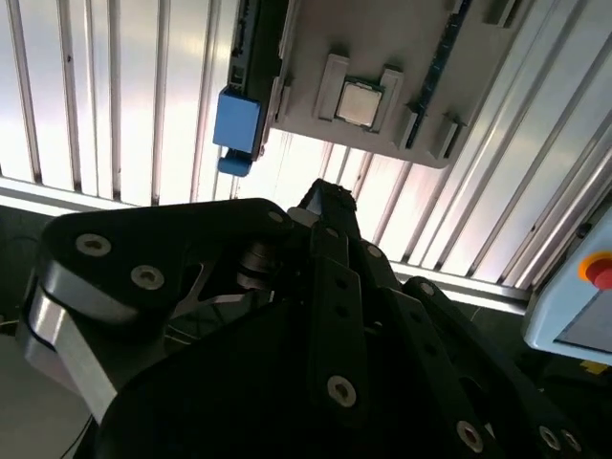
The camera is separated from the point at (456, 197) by 38.7 centimetres.
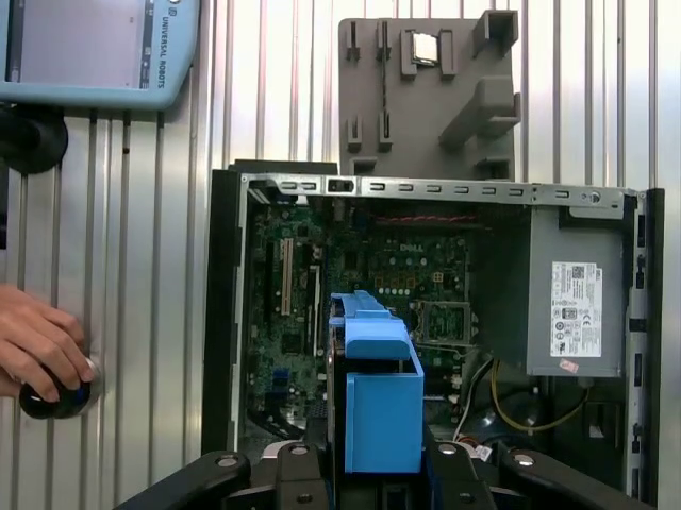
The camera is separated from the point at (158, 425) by 49.3 centimetres.
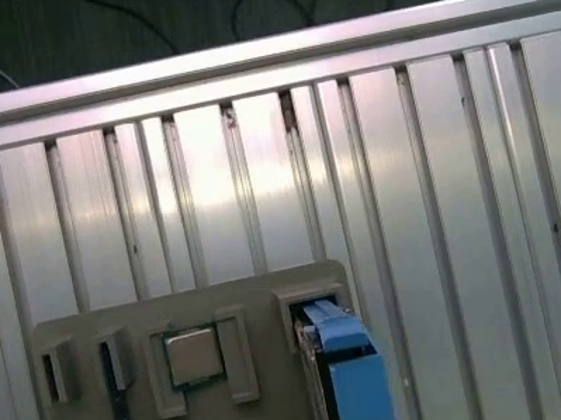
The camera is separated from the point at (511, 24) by 38.6 centimetres.
